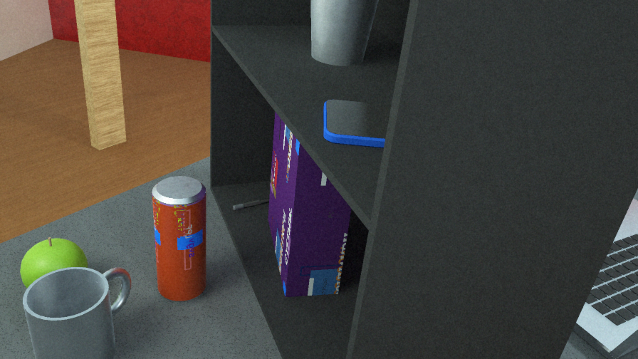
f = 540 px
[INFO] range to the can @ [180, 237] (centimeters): 54
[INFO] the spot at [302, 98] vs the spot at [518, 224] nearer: spot at [518, 224]
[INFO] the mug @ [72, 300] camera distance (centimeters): 52
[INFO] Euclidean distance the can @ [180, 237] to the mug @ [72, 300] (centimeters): 12
